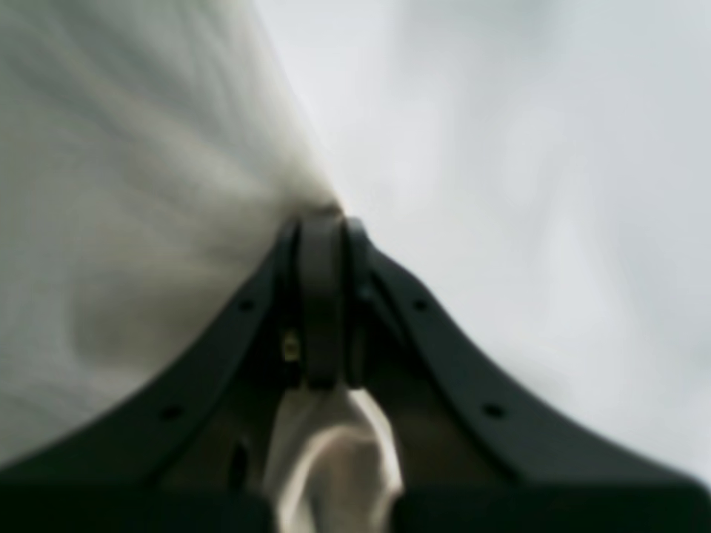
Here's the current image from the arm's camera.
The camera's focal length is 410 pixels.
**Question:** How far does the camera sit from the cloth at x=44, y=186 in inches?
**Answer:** 4.3

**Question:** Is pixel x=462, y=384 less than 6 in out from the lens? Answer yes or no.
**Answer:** yes

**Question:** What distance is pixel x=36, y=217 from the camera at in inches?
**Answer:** 4.3

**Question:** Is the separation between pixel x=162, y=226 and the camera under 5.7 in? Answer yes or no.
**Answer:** yes

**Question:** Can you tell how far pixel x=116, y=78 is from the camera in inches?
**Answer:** 4.2

